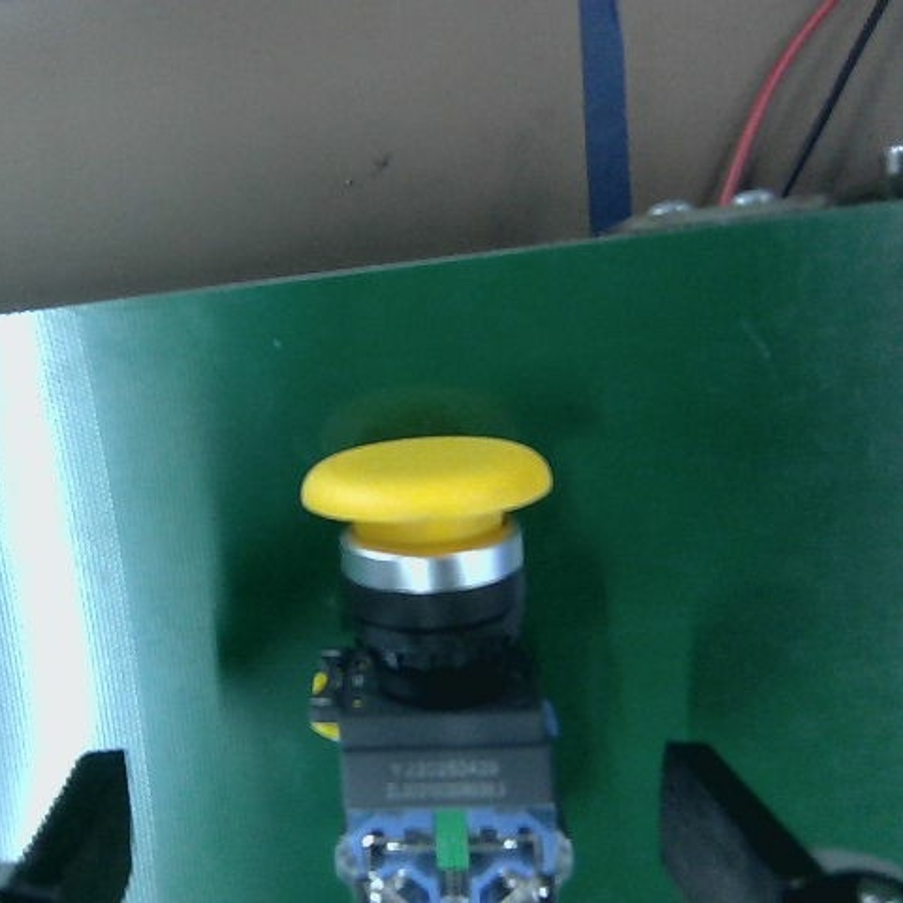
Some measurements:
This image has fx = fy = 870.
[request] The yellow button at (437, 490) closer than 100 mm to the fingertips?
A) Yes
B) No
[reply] A
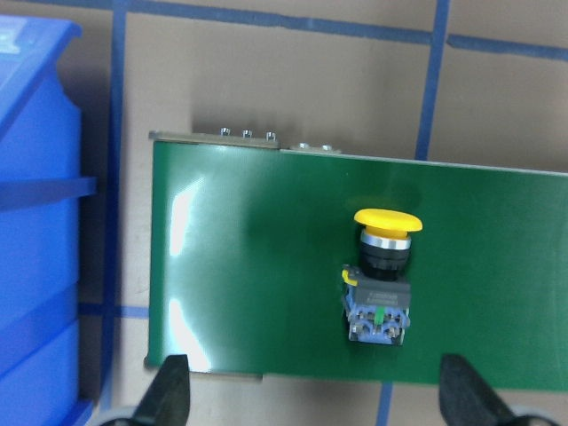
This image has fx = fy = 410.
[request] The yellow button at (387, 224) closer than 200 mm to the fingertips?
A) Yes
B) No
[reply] A
